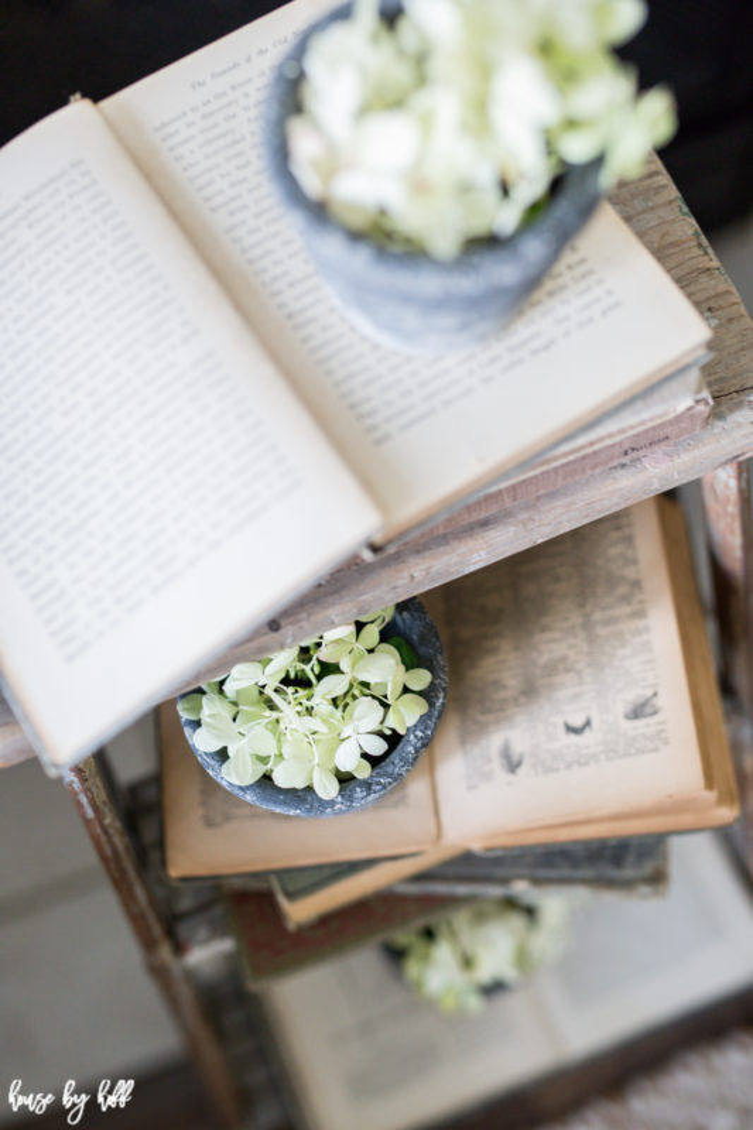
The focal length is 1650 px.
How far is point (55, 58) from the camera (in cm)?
81.7
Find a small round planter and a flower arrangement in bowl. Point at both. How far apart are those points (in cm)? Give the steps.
Small round planter: pixel (384, 766), depth ≈ 75.1 cm
Flower arrangement in bowl: pixel (325, 716), depth ≈ 73.9 cm
Gap across the image ≈ 3.5 cm
Depth gap = 75.1 − 73.9 = 1.2 cm
Distance = √(gap across the image² + depth gap²) = √(3.5² + 1.2²) = 3.7 cm
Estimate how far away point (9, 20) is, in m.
0.80
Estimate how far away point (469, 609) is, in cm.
88.3
